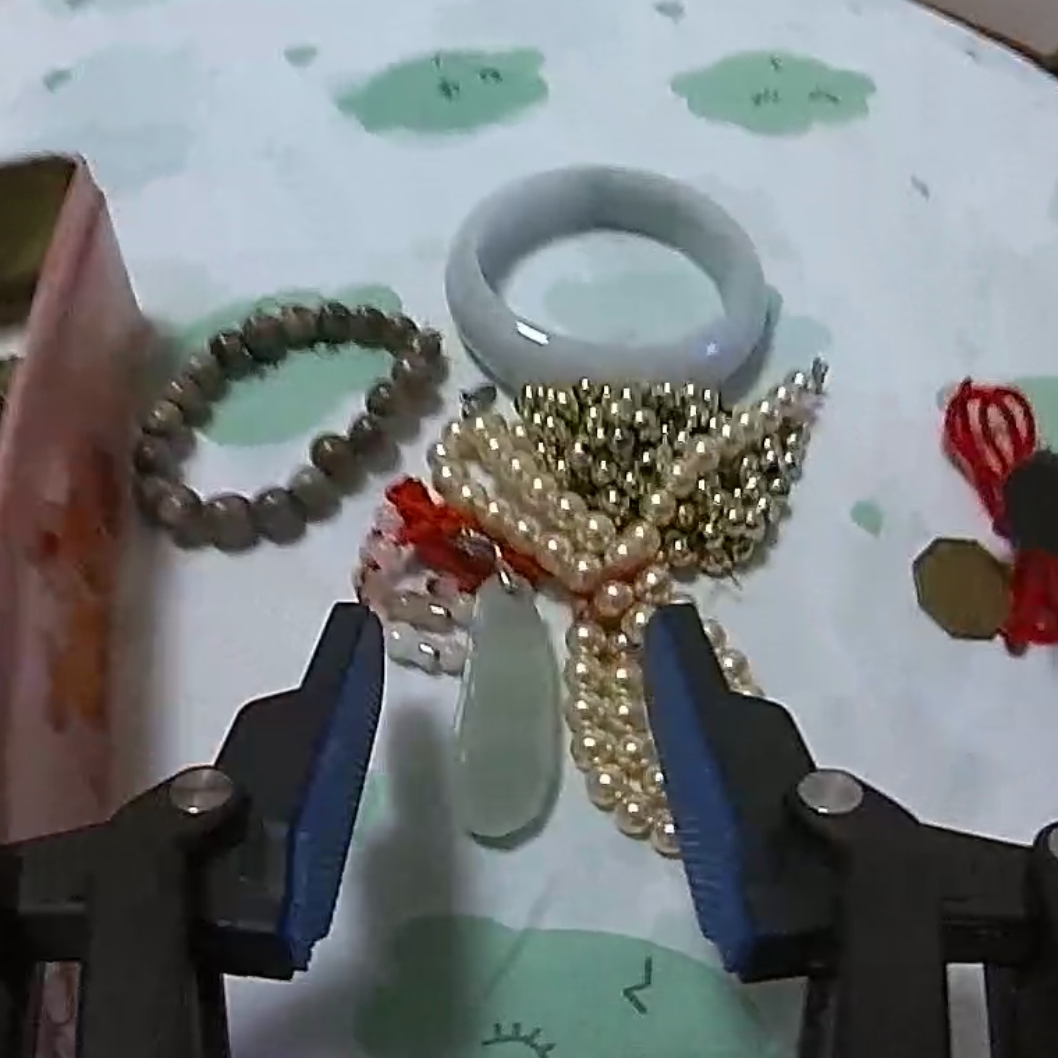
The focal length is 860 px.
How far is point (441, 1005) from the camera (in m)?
0.105
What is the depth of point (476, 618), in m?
0.146
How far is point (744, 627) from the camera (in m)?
0.148
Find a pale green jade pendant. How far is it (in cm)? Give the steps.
Position in the image: (510, 688)
Opposite edges: (460, 704), (558, 704)
Size in pixels = 558 − 460 = 98 px
Real size ≈ 1.6 cm
Depth = focal length × real size / size in pixels = 860 × 1.6 / 98 = 14.0 cm
